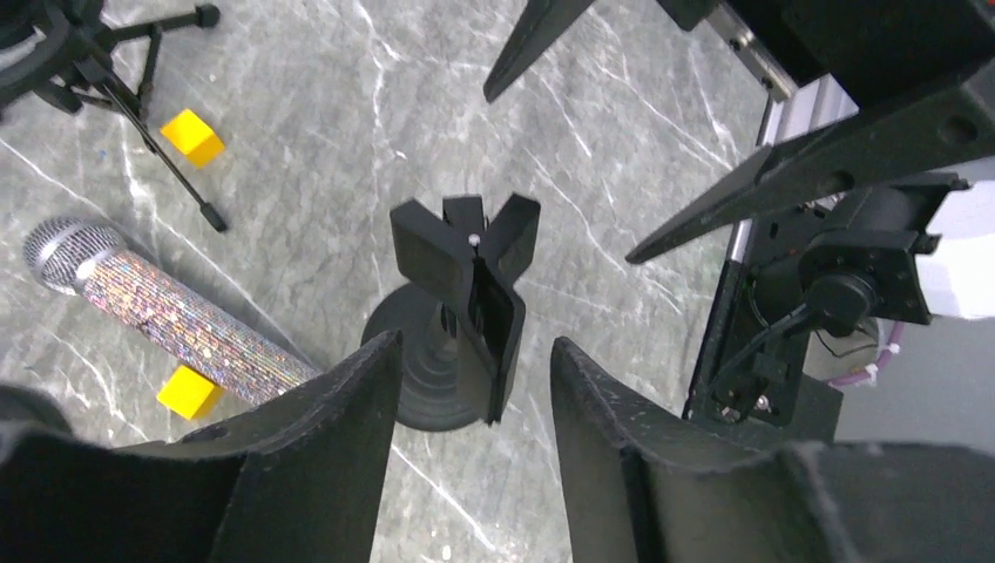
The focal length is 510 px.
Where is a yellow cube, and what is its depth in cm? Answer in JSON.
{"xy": [195, 140], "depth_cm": 34.7}
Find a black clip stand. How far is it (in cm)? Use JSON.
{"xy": [474, 352], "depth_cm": 15.2}
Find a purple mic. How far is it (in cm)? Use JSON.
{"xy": [81, 260], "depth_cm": 29.9}
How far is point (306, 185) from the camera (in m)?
0.379
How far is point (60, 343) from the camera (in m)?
0.328
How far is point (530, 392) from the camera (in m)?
0.375
